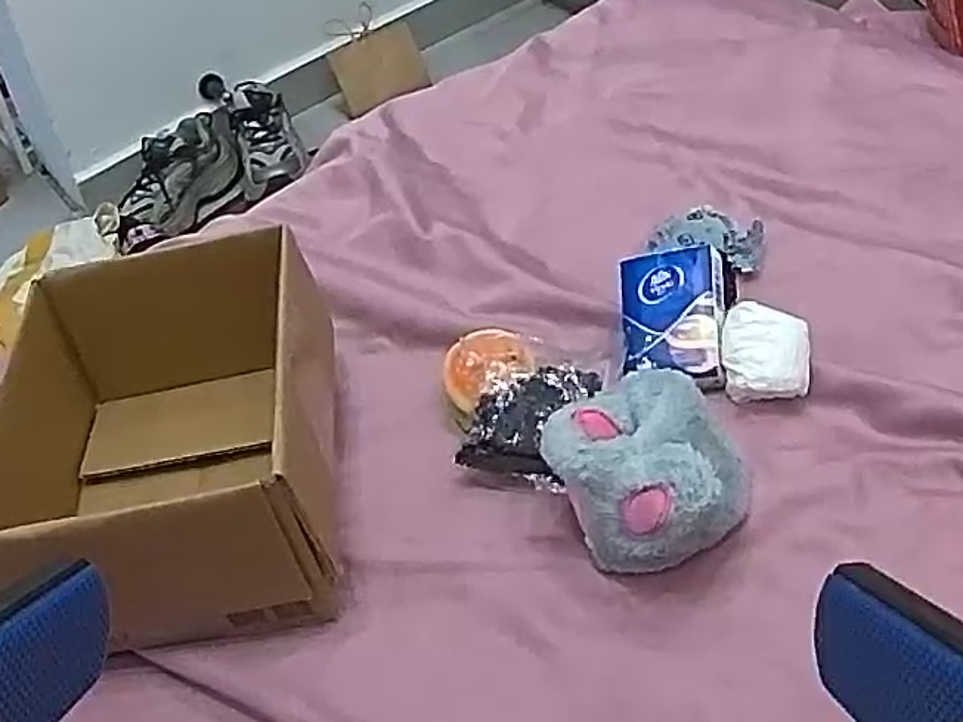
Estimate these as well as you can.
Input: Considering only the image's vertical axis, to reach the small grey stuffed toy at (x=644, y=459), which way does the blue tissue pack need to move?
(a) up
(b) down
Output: (b) down
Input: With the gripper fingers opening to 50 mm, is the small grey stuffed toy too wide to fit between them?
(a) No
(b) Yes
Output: (b) Yes
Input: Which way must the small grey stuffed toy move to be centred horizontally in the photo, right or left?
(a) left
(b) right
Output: (a) left
